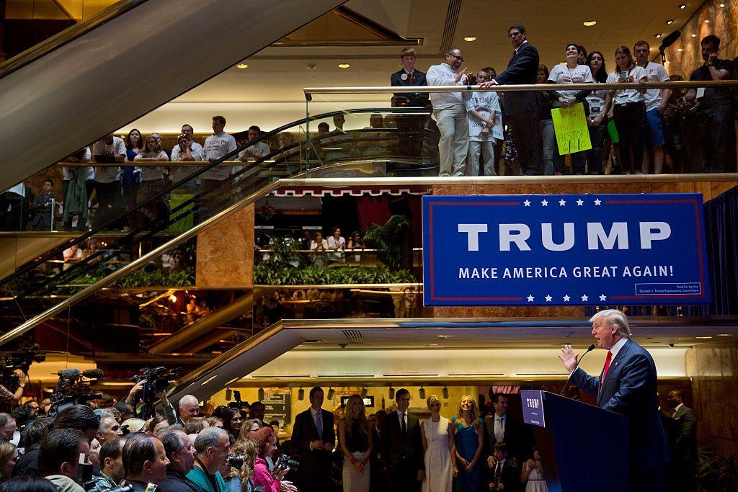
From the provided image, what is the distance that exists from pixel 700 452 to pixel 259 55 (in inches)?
434

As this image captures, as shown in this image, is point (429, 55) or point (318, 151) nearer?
point (318, 151)

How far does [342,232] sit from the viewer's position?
8.85m

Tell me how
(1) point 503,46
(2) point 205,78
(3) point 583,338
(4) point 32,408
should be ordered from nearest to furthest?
(2) point 205,78, (4) point 32,408, (3) point 583,338, (1) point 503,46

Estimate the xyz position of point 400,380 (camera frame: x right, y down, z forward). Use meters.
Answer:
(0.52, 2.22, 12.16)

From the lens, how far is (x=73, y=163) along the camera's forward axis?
8453mm

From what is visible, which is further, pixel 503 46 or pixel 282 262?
pixel 503 46

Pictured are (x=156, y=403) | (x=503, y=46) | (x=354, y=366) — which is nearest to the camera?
(x=156, y=403)

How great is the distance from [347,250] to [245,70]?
26.7 feet

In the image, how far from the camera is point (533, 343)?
1091 centimetres

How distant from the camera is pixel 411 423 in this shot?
10.9 metres

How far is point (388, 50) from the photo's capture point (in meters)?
15.1

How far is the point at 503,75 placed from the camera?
8.79 metres

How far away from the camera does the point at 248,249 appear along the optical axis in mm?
9414

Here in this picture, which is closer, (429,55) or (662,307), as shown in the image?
(662,307)

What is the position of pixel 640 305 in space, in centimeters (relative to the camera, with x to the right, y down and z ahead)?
(310, 68, 841)

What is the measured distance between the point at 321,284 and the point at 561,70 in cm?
405

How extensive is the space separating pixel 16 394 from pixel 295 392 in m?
5.39

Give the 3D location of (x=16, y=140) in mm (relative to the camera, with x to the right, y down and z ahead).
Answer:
(-408, -123, 854)

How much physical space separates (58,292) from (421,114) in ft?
14.9

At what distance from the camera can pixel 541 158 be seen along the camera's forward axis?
28.3 feet

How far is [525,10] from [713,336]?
7094 millimetres

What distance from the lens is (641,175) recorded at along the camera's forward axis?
860 centimetres
